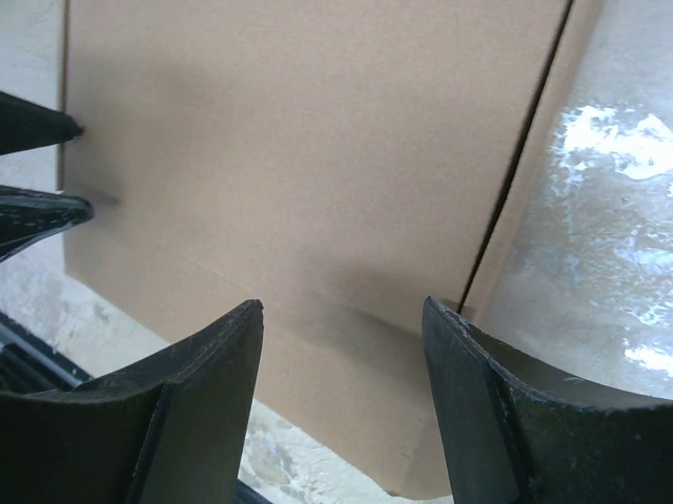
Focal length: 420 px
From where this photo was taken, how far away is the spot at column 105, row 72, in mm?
Roughly 219 mm.
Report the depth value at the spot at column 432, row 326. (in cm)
Roughly 13.1 cm.
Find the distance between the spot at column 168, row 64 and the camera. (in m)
Roughly 0.195 m.
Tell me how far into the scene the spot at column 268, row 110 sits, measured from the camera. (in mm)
Roughly 173 mm.
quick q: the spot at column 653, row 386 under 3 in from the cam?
No.
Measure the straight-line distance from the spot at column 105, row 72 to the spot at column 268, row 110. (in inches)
Roughly 4.5 in.
